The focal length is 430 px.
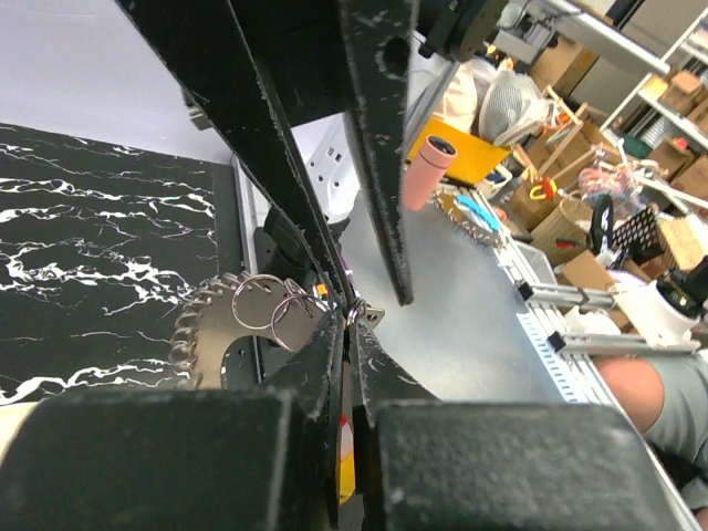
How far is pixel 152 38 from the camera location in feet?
0.29

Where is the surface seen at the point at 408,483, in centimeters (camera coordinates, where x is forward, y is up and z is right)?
(3.1, -1.6, 0.4)

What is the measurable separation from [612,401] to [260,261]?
61.9cm

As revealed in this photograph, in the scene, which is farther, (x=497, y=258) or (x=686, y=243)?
(x=686, y=243)

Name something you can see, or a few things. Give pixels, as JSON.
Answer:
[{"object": "keyring", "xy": [205, 323]}]

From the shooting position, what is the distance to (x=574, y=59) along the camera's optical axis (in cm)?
380.1

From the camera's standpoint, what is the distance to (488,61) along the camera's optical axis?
989 mm

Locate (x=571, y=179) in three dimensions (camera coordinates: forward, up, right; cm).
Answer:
(321.6, 67.4, 161.9)

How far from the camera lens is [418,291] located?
69.2 cm

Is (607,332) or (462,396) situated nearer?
(462,396)

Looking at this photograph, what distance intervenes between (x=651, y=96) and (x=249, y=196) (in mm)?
4171

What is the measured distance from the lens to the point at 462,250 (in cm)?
83.0

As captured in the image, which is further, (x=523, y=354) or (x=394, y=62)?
(x=523, y=354)

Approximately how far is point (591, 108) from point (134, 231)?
4.45 meters

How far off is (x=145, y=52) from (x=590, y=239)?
234.1 centimetres

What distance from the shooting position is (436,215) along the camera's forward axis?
88.1 cm

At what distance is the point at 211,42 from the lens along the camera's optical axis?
92 mm

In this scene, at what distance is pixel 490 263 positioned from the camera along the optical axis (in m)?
0.84
